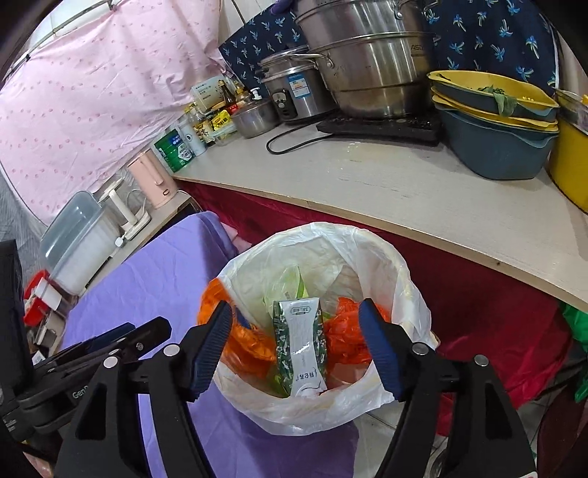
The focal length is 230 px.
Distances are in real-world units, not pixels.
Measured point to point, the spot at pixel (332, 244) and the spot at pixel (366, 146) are 24.1 centimeters apart.
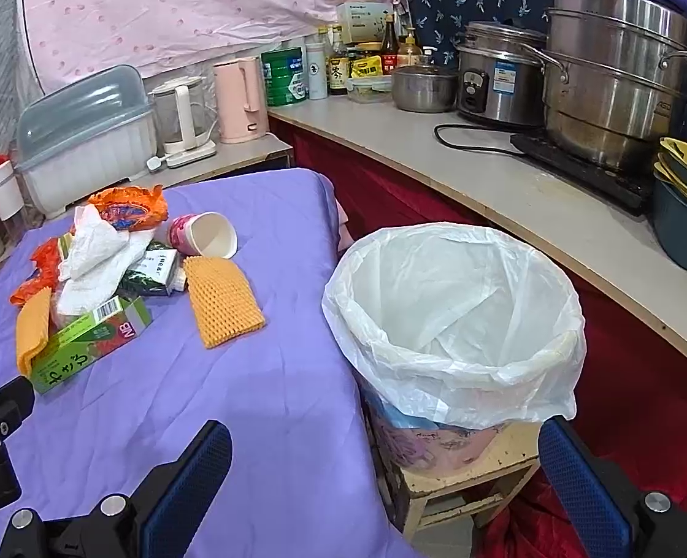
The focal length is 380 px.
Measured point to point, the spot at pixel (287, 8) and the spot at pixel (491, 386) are 126.4 centimeters apart.
